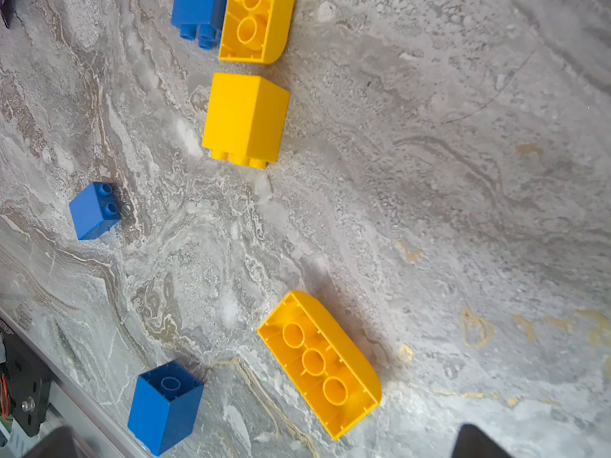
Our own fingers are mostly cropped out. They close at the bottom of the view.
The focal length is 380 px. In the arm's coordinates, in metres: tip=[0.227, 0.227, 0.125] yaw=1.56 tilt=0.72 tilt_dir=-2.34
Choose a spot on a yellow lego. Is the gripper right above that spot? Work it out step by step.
Yellow lego: pixel (332, 373)
Going straight down, the gripper lands at: (386, 340)
Offset right in the image ~ -0.022 m
Offset up in the image ~ -0.014 m
Image right, in the arm's axes = (cos(yaw), sin(yaw)) = (cos(1.56), sin(1.56)) = (0.011, 1.000)
Image up, in the arm's axes = (-sin(yaw), cos(yaw)) = (-1.000, 0.011)
Move = offset right * image right + offset up * image up = -0.022 * (0.011, 1.000) + (-0.014) * (-1.000, 0.011) = (0.014, -0.022) m
Goal = tip + move = (0.227, 0.227) + (0.014, -0.022) = (0.241, 0.205) m
Distance to move = sqrt(0.014**2 + (-0.022)**2) = 0.026 m
Lined up (within 0.02 m)? 0.026 >= 0.02, so no
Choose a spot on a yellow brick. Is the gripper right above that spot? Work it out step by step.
Yellow brick: pixel (249, 102)
Going straight down, the gripper lands at: (386, 340)
Offset right in the image ~ -0.061 m
Offset up in the image ~ 0.114 m
Image right, in the arm's axes = (cos(yaw), sin(yaw)) = (cos(1.56), sin(1.56)) = (0.011, 1.000)
Image up, in the arm's axes = (-sin(yaw), cos(yaw)) = (-1.000, 0.011)
Move = offset right * image right + offset up * image up = -0.061 * (0.011, 1.000) + 0.114 * (-1.000, 0.011) = (-0.115, -0.060) m
Goal = tip + move = (0.227, 0.227) + (-0.115, -0.060) = (0.112, 0.167) m
Distance to move = sqrt((-0.115)**2 + (-0.060)**2) = 0.130 m
Lined up (within 0.02 m)? 0.130 >= 0.02, so no
